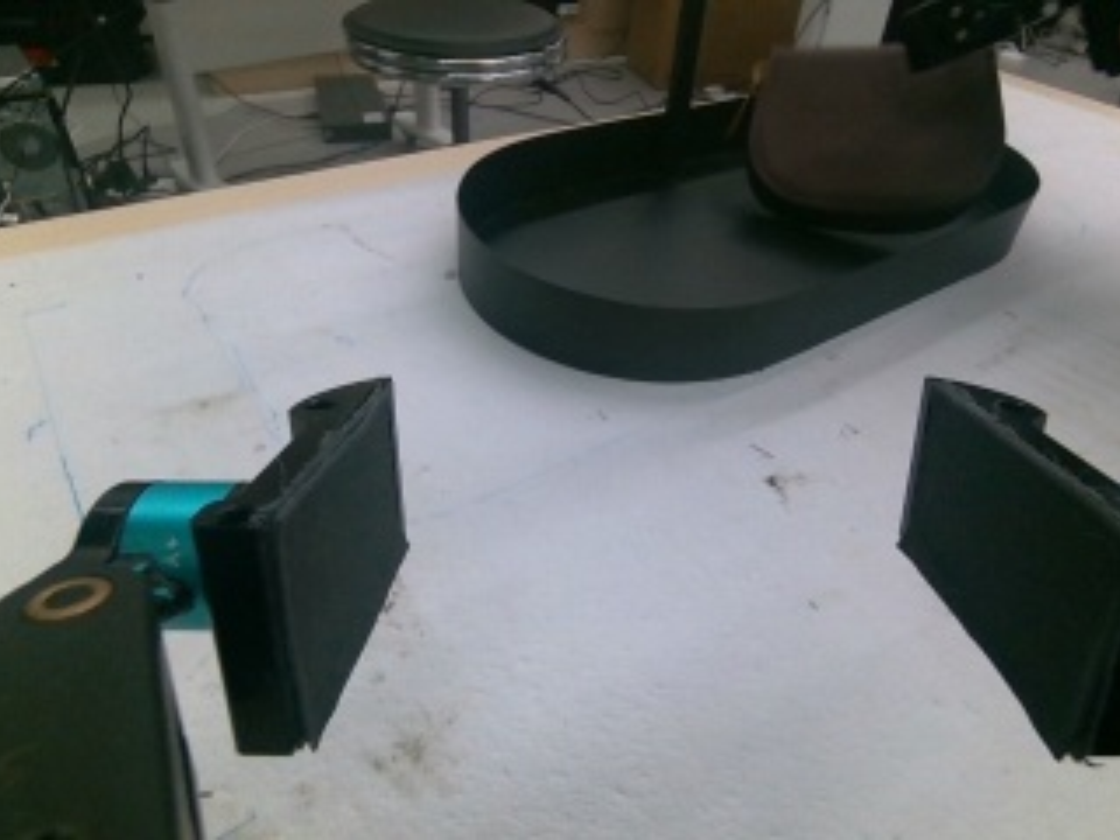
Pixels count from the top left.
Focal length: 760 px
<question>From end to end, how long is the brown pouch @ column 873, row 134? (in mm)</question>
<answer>104 mm</answer>
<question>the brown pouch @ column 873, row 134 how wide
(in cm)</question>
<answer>7.4 cm</answer>
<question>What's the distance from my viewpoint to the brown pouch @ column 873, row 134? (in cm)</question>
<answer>31.7 cm</answer>
